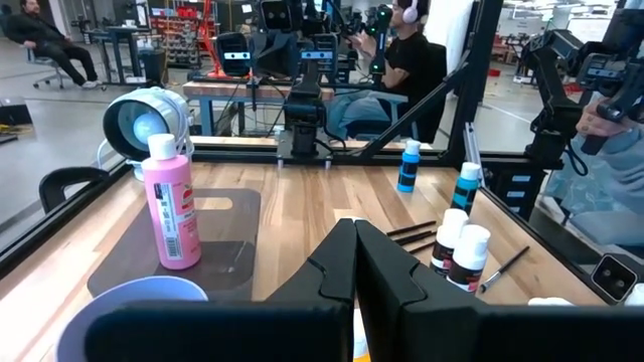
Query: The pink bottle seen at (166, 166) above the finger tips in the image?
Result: Yes.
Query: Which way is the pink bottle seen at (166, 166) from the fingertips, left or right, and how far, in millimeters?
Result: Left 183 millimeters.
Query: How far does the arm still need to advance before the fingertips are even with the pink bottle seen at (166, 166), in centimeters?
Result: 24.2 centimeters.
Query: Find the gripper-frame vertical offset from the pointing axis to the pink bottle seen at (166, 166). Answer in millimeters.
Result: Down 48 millimeters.
